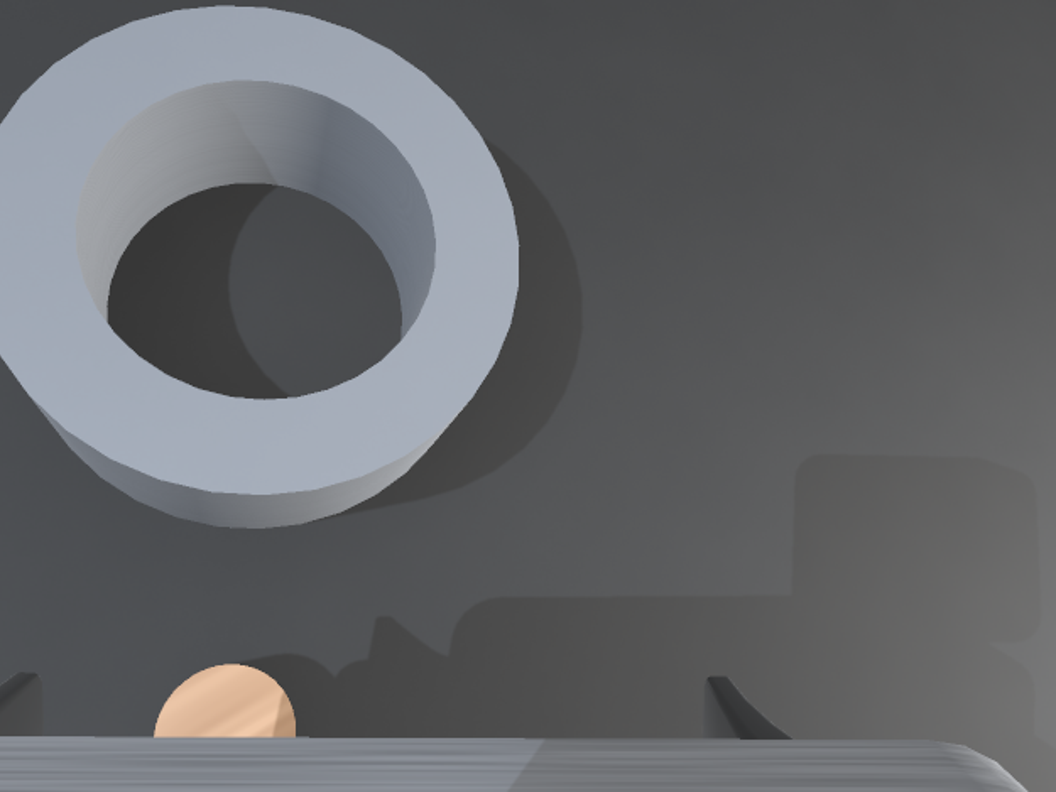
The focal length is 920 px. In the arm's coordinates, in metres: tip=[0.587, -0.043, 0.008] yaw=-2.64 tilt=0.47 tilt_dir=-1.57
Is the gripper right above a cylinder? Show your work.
Cylinder: pixel (228, 706)
Spot straight below the gripper: (317, 690)
Gap right in the image ≈ -0.021 m
Gap up in the image ≈ -0.002 m
Image right, in the arm's axes = (cos(yaw), sin(yaw)) = (cos(-2.64), sin(-2.64)) = (-0.877, -0.481)
Image up, in the arm's axes = (-sin(yaw), cos(yaw)) = (0.481, -0.877)
Move = gap right × image right + gap up × image up = -0.021 × (-0.877, -0.481) + (-0.002) × (0.481, -0.877) = (0.017, 0.012) m
Goal = tip + move = (0.587, -0.043) + (0.017, 0.012) = (0.604, -0.031) m
Distance to move = √(0.017² + 0.012²) = 0.021 m
Lined up (within 0.02 m)? 0.021 ≥ 0.02, so no
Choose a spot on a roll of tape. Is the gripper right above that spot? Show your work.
Roll of tape: pixel (198, 134)
Spot straight below the gripper: (317, 690)
Gap right in the image ≈ -0.038 m
Gap up in the image ≈ 0.129 m
Image right, in the arm's axes = (cos(yaw), sin(yaw)) = (cos(-2.64), sin(-2.64)) = (-0.877, -0.481)
Image up, in the arm's axes = (-sin(yaw), cos(yaw)) = (0.481, -0.877)
Move = gap right × image right + gap up × image up = -0.038 × (-0.877, -0.481) + 0.129 × (0.481, -0.877) = (0.095, -0.095) m
Goal = tip + move = (0.587, -0.043) + (0.095, -0.095) = (0.682, -0.138) m
Distance to move = √(0.095² + (-0.095)²) = 0.134 m
Lined up (within 0.02 m)? 0.134 ≥ 0.02, so no
